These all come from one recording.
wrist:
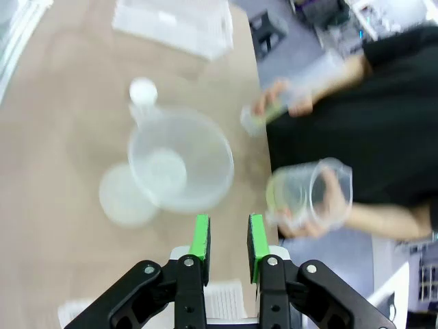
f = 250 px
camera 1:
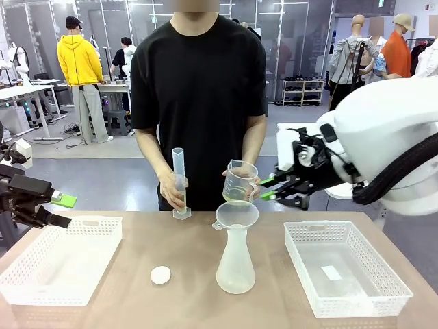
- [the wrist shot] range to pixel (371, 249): 2.843 m
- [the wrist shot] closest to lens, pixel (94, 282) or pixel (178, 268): pixel (178, 268)
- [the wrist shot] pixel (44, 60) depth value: 0.350 m
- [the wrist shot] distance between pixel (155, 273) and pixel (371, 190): 0.493 m
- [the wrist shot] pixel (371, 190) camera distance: 0.449 m
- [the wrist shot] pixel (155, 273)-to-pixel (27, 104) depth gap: 0.226 m
